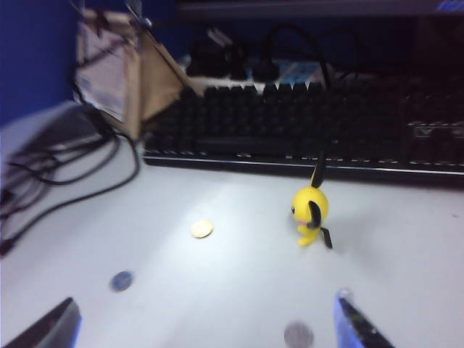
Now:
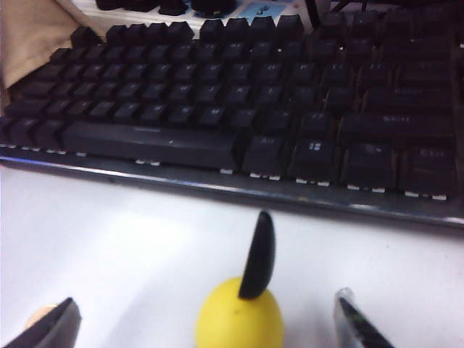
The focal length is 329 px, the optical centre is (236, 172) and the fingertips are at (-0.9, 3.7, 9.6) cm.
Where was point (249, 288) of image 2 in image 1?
[315, 182]
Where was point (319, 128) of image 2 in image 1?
[336, 134]
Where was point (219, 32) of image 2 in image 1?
[274, 91]
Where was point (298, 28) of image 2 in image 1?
[320, 89]
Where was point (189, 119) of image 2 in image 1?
[267, 132]
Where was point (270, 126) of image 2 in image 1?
[310, 134]
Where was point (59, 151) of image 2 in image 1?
[190, 152]
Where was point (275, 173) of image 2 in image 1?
[315, 156]
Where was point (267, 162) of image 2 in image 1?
[311, 149]
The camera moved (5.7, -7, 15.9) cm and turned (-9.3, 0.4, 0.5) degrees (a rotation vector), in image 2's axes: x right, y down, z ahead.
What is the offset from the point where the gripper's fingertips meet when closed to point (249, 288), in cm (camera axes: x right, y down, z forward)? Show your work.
Match in image 1: (315, 182)
Lens distortion: small
Without the rotation = (315, 182) rotated by (9.3, -0.4, -0.5) degrees = (313, 128)
Shift in y = 128 − 288 = -160 px
Pixels from centre = 128 − 172 = -44 px
Depth = (focal length × move down − pixels from centre × move ahead) ÷ shift = (329 × (-7) − (-44) × 15.9) ÷ (-160) = (-2303 − (-699.6)) ÷ (-160) = -1603.4 ÷ (-160) = 10.0 cm
Right of the camera = (x − centre x) × depth ÷ focal length = (249 − 236) × 10.0 ÷ 329 = 0.4 cm
Down from the camera = (y − centre y) × depth ÷ focal length = (288 − 172) × 10.0 ÷ 329 = 3.5 cm
From the fingertips = (right, down, depth) − fingertips = (0.4, 3.5, 10.0) − (-0.9, 3.7, 9.6) = (1.3, -0.2, 0.4) cm
Between the fingers? yes
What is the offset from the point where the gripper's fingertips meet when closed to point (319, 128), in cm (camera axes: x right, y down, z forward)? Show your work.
Match in image 1: (336, 134)
Lens distortion: small
Without the rotation = (336, 134) rotated by (9.3, -0.4, -0.5) degrees = (336, 78)
Shift in y = 78 − 128 = -50 px
Pixels from centre = 78 − 172 = -94 px
Depth = (focal length × move down − pixels from centre × move ahead) ÷ shift = (329 × (-7) − (-94) × 15.9) ÷ (-50) = (-2303 − (-1494.6)) ÷ (-50) = -808.4 ÷ (-50) = 16.2 cm
Right of the camera = (x − centre x) × depth ÷ focal length = (319 − 236) × 16.2 ÷ 329 = 4.1 cm
Down from the camera = (y − centre y) × depth ÷ focal length = (128 − 172) × 16.2 ÷ 329 = -2.2 cm
From the fingertips = (right, down, depth) − fingertips = (4.1, -2.2, 16.2) − (-0.9, 3.7, 9.6) = (5.0, -5.9, 6.6) cm
Between the fingers? no
